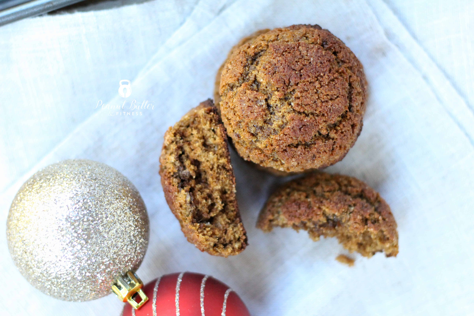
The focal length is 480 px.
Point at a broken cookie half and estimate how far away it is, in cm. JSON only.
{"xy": [202, 182], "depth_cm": 21.1}
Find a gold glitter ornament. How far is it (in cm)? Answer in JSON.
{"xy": [77, 229], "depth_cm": 18.3}
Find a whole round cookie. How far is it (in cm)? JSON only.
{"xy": [293, 99], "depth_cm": 19.2}
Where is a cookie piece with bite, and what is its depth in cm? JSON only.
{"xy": [333, 212], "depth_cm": 21.8}
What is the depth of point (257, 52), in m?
0.201
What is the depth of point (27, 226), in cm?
18.4
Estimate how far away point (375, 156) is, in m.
0.249
